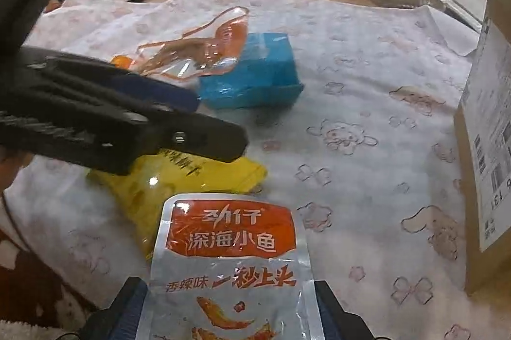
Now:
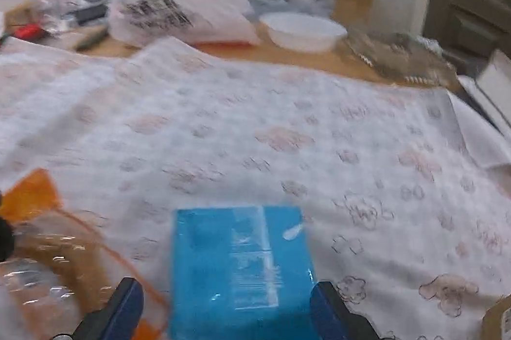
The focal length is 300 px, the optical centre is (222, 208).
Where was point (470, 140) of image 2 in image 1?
[448, 36]
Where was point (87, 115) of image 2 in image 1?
[143, 29]
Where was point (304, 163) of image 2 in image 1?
[303, 40]
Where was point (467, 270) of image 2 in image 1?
[436, 95]
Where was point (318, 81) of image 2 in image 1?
[321, 4]
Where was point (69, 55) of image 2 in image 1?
[122, 4]
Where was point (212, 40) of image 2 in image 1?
out of view
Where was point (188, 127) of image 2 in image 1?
hidden
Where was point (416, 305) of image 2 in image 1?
[387, 101]
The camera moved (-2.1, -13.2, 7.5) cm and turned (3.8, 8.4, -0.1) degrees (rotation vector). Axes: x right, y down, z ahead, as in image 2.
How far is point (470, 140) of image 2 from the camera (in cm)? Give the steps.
In image 1: (448, 36)
Lens distortion: too large to triangulate
Depth ≈ 24.7 cm
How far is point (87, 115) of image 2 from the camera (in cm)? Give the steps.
In image 1: (143, 29)
Lens distortion: too large to triangulate
Depth ≈ 28.5 cm
